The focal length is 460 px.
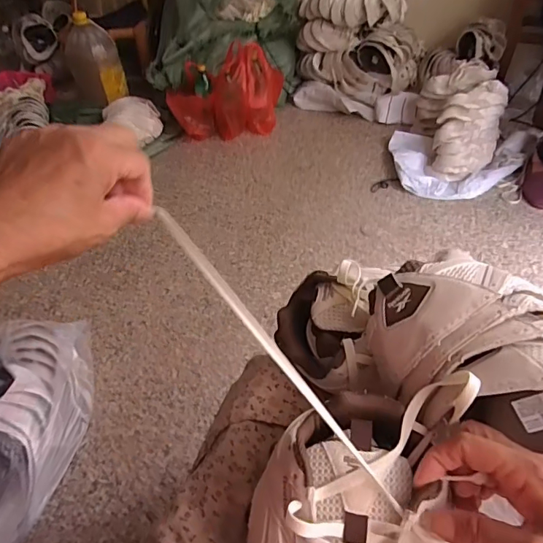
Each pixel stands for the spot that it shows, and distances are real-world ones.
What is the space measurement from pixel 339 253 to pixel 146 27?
4.413 feet

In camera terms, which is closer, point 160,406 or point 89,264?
point 160,406

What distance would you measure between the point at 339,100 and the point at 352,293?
1537 mm

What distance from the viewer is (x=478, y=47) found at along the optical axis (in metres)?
1.648

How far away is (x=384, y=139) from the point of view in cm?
166.4

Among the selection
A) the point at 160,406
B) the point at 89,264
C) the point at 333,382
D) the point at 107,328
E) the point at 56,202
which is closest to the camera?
the point at 56,202

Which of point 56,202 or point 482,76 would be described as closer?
point 56,202

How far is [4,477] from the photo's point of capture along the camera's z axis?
2.350 ft

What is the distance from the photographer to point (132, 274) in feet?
4.034

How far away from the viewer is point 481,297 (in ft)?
1.120

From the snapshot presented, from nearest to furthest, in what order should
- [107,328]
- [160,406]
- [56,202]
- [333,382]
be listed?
[56,202], [333,382], [160,406], [107,328]

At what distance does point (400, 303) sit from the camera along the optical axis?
0.370m

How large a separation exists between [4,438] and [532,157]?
5.002ft

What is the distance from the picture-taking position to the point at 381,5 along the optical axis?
66.85 inches

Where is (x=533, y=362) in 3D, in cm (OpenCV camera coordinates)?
(17.7, 6.1, 31.2)

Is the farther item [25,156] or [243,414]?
[243,414]

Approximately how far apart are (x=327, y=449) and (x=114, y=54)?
186.2cm

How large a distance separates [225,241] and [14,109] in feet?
3.352

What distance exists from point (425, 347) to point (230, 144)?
1477 mm

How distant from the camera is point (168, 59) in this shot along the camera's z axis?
171.9 centimetres

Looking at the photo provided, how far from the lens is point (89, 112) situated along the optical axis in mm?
1731

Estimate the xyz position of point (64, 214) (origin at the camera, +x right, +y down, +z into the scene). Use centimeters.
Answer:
(-11.7, -3.2, 26.2)

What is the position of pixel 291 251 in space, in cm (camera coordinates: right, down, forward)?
(5.5, -5.5, 126.1)
